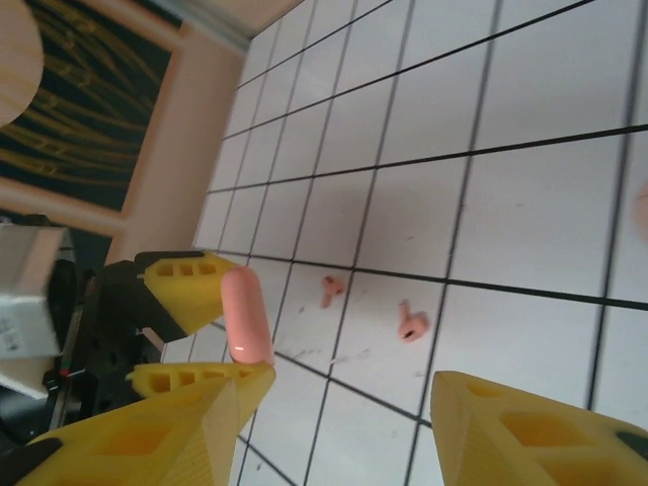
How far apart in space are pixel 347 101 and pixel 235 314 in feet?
1.065

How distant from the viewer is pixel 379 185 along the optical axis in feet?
1.226

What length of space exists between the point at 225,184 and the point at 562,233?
0.521 m

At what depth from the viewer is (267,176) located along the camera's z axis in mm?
546

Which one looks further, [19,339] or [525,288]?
[525,288]

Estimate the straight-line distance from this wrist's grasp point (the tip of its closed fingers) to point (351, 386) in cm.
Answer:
25.6

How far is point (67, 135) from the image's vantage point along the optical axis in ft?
2.081

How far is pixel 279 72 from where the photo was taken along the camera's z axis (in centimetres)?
60.5

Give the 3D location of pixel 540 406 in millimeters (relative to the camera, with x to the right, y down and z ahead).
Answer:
(38, 28, 70)

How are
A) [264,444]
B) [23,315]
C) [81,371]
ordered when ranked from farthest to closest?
[264,444] > [81,371] > [23,315]

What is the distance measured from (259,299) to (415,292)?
0.478 feet

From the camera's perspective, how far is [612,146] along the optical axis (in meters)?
0.232

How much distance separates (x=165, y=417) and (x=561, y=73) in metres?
0.310

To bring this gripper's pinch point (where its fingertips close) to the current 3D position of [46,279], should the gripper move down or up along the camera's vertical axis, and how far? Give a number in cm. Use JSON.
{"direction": "up", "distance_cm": 2.2}

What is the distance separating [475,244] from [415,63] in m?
0.200

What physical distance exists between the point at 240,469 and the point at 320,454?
130mm

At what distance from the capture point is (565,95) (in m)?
0.261

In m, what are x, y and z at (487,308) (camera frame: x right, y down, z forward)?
(0.108, 0.040, 0.264)

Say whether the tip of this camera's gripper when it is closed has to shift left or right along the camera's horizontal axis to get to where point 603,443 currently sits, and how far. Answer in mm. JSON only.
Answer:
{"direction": "right", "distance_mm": 39}

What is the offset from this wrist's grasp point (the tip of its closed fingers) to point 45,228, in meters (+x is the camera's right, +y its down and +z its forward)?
(-0.116, -0.042, 0.069)

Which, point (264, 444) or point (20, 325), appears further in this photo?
point (264, 444)

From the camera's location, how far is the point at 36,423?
0.184 meters

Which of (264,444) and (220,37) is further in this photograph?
(220,37)

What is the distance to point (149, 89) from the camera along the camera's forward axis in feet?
2.311

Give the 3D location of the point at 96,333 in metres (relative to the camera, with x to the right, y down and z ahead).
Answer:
(-0.115, 0.044, 0.201)

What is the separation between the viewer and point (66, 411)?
0.580 feet

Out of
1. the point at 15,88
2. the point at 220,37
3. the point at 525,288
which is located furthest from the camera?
the point at 220,37
